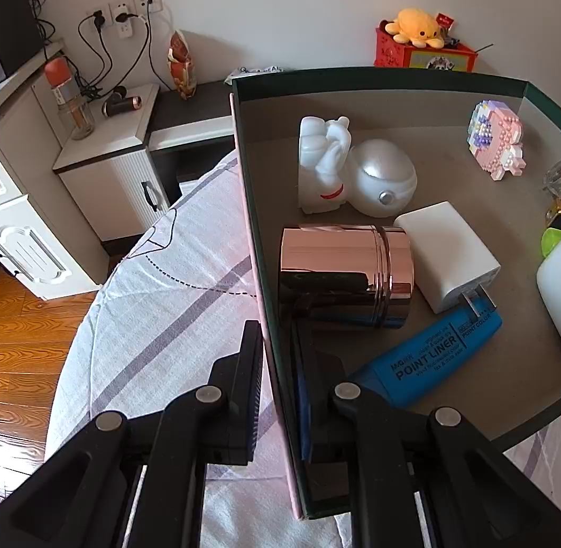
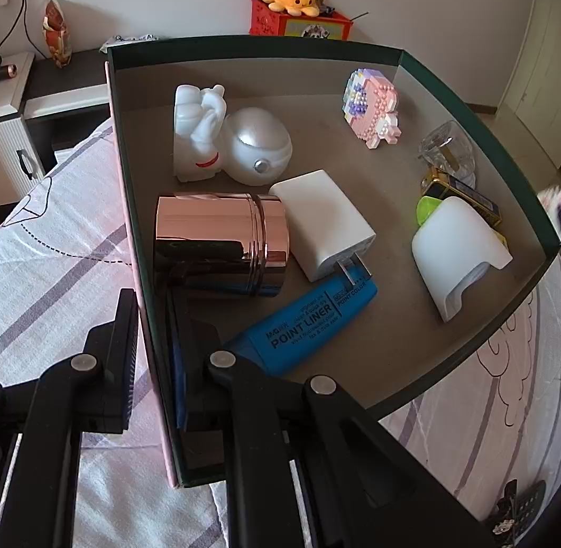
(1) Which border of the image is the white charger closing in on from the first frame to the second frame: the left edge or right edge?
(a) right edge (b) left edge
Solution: b
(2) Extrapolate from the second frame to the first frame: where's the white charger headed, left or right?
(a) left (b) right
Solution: b
